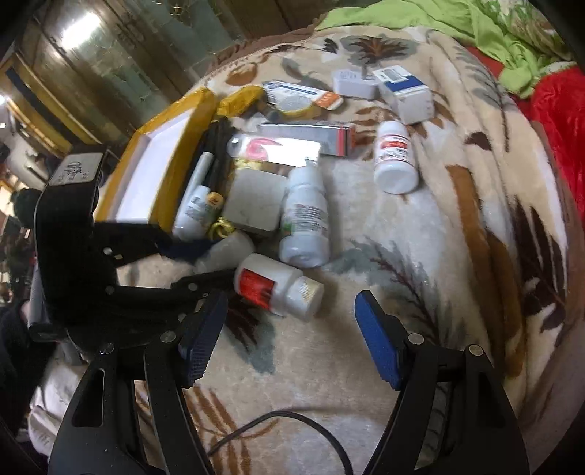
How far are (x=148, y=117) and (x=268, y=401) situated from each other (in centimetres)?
205.4

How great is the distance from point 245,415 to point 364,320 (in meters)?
0.126

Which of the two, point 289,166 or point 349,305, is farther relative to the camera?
point 289,166

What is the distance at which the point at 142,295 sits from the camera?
0.379 feet

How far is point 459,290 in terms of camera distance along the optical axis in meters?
0.118

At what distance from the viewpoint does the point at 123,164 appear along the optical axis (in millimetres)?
351

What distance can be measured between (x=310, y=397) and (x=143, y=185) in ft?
1.320

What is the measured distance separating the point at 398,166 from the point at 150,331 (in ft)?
0.632

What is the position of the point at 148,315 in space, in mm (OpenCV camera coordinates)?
(-86, 46, 112)

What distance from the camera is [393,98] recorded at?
0.526 ft

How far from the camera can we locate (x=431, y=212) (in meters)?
0.148

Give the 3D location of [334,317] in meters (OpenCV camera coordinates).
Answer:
(0.030, 0.053, 0.146)

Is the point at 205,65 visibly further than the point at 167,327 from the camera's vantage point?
Yes

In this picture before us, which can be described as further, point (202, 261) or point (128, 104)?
point (128, 104)

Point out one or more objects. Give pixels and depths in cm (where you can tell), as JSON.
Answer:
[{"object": "blue-and-white carton", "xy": [406, 95], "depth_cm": 14.6}, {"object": "red fleece", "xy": [559, 121]}, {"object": "black cable", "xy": [314, 424]}, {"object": "long silver carton", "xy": [311, 137], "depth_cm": 18.9}]

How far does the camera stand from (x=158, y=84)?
1079 mm

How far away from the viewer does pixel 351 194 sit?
181 millimetres

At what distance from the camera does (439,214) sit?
14.5 cm
